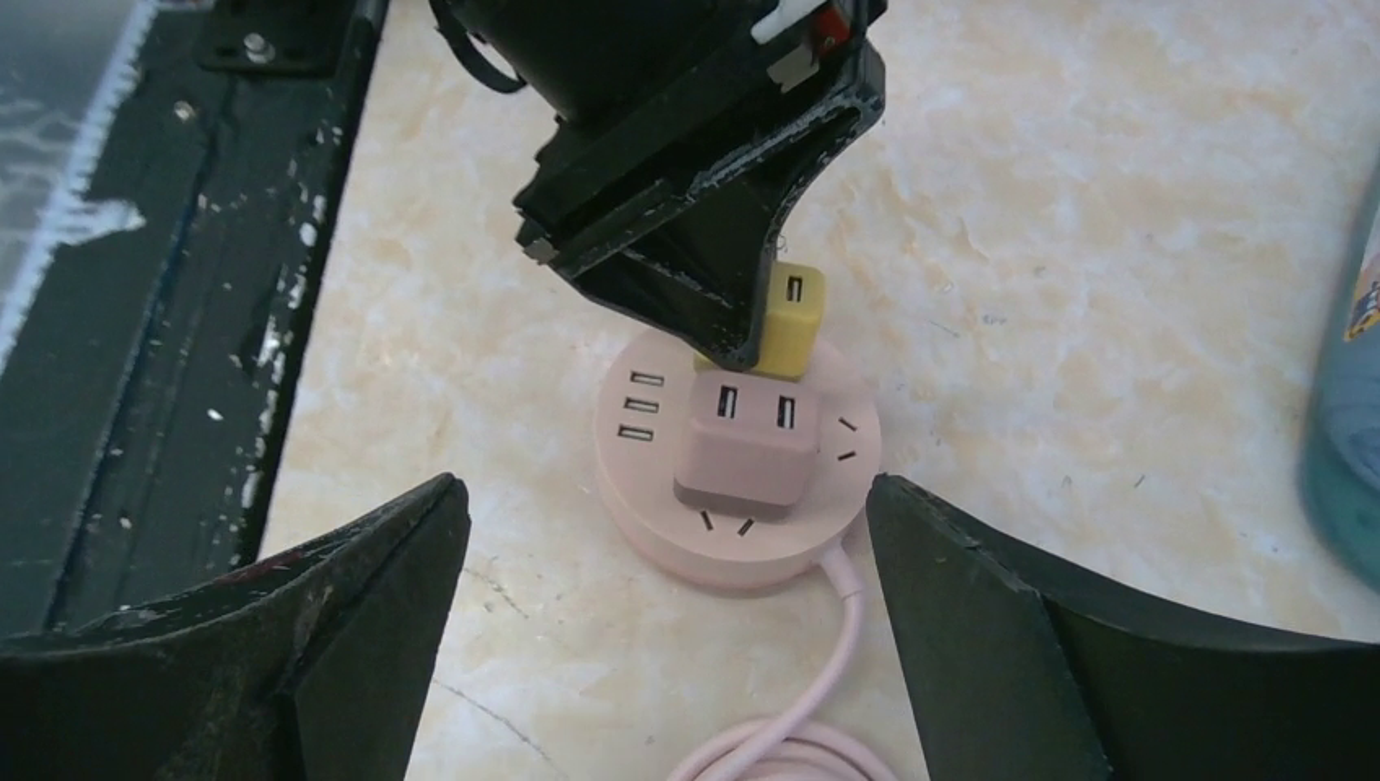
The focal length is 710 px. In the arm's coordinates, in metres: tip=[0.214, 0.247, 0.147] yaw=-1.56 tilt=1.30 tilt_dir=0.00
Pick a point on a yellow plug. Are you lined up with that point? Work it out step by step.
Yellow plug: at (793, 318)
Where the gripper would land, going straight down: (662, 595)
Offset right in the image ≈ 0.040 m
Offset up in the image ≈ 0.078 m
Image right, in the arm's axes = (cos(yaw), sin(yaw)) = (cos(-1.56), sin(-1.56)) = (0.011, -1.000)
Image up, in the arm's axes = (-sin(yaw), cos(yaw)) = (1.000, 0.011)
Move = offset right × image right + offset up × image up = 0.040 × (0.011, -1.000) + 0.078 × (1.000, 0.011) = (0.078, -0.039) m
Target = tip + move = (0.214, 0.247) + (0.078, -0.039) = (0.292, 0.208) m
Distance to move = √(0.078² + (-0.039)²) = 0.087 m
Lined up (within 0.02 m)? 0.087 ≥ 0.02, so no
